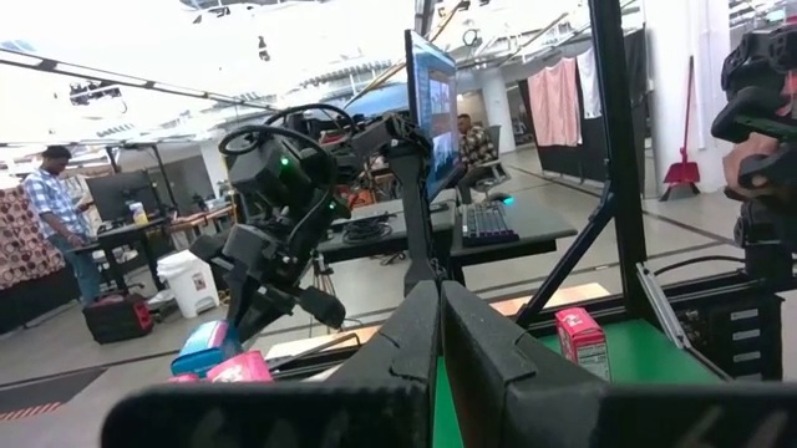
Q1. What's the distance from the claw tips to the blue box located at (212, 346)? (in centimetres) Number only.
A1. 31.9

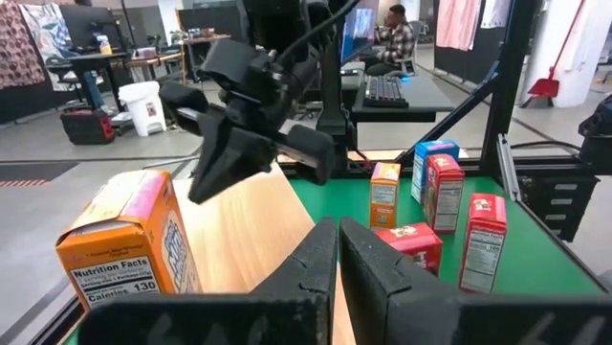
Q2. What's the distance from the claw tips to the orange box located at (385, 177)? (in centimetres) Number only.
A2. 39.8

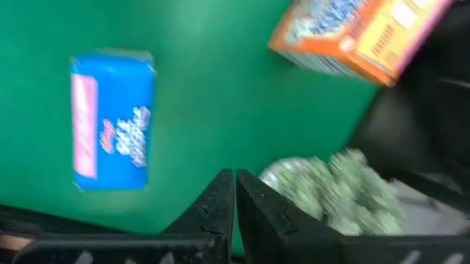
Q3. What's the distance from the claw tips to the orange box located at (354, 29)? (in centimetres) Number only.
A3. 12.6

